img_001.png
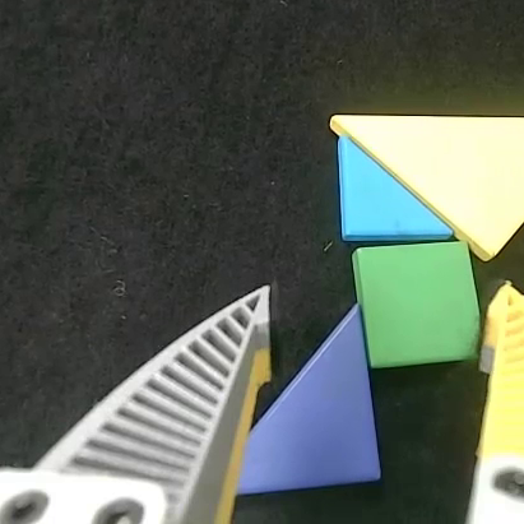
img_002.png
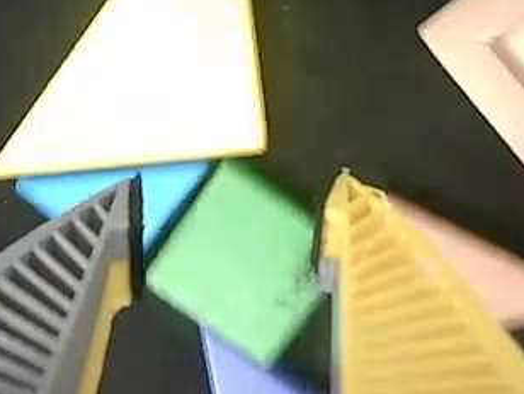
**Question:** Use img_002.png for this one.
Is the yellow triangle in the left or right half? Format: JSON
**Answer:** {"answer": "left"}

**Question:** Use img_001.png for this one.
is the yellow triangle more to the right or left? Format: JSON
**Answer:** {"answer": "right"}

